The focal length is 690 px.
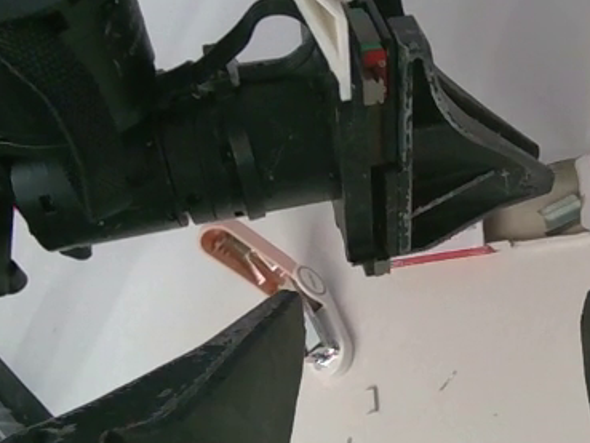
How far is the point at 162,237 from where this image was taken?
54.4 centimetres

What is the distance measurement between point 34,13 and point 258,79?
81mm

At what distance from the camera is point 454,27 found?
401mm

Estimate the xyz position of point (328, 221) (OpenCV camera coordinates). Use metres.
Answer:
(0.022, 0.000, 0.426)

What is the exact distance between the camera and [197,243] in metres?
0.513

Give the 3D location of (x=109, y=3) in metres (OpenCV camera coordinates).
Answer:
(-0.046, -0.056, 0.192)

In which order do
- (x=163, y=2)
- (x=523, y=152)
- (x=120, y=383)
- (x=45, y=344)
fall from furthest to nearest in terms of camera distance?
(x=163, y=2)
(x=45, y=344)
(x=120, y=383)
(x=523, y=152)

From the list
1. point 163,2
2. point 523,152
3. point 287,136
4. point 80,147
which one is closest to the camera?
point 80,147

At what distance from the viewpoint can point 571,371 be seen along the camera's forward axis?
0.944 ft

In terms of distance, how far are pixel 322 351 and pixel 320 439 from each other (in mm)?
48

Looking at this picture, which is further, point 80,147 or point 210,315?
point 210,315

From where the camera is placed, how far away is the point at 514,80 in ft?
1.176

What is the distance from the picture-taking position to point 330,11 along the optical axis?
0.680 feet

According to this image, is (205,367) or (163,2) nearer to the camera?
(205,367)

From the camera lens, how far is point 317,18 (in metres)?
0.206

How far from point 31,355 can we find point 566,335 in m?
0.469

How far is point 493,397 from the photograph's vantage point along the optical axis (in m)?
0.312

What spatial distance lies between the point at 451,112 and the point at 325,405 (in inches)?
7.89

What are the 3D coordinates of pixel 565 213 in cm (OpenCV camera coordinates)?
(12.7, -0.4, 30.7)

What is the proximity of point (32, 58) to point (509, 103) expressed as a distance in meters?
0.246

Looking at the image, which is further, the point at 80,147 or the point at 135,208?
the point at 135,208

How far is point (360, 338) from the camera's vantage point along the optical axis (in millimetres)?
381

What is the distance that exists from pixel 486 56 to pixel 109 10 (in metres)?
0.243
